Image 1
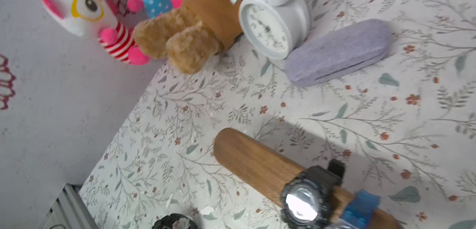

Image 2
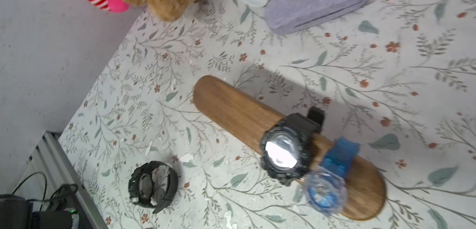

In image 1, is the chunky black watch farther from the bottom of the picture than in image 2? no
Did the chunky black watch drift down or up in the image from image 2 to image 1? down
